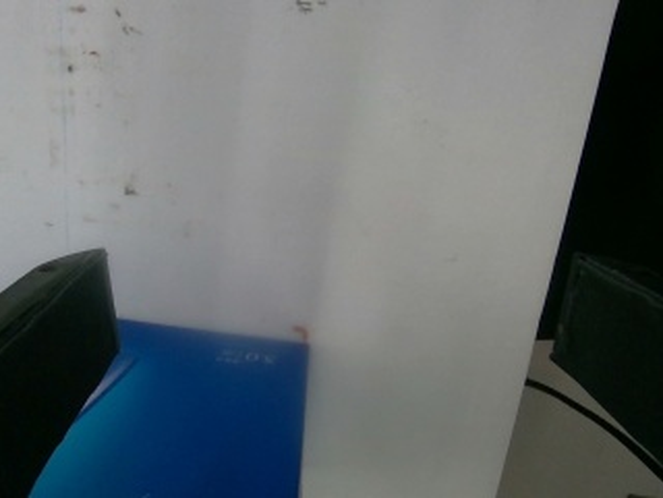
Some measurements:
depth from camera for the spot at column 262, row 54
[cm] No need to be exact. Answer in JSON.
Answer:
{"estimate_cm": 25}
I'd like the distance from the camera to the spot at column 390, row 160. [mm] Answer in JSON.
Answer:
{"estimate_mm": 262}
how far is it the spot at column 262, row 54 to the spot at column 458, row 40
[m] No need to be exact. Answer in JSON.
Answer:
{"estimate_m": 0.11}
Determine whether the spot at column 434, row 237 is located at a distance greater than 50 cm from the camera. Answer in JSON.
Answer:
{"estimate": false}
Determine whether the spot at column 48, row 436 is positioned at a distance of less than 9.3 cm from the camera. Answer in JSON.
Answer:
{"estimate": true}
